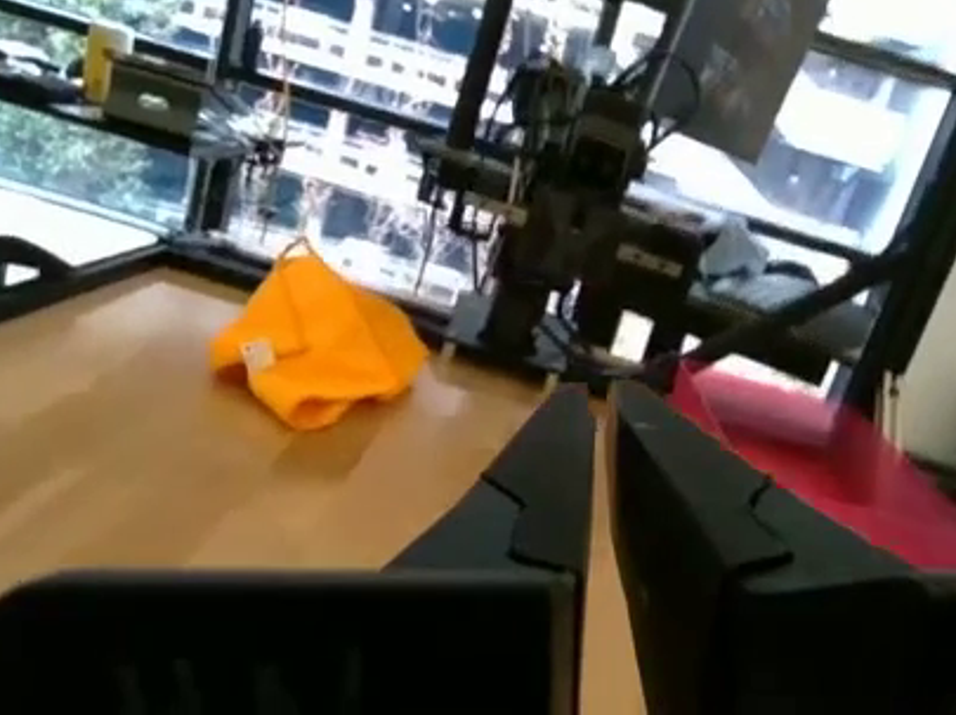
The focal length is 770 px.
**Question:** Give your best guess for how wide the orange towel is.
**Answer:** roughly 0.131 m

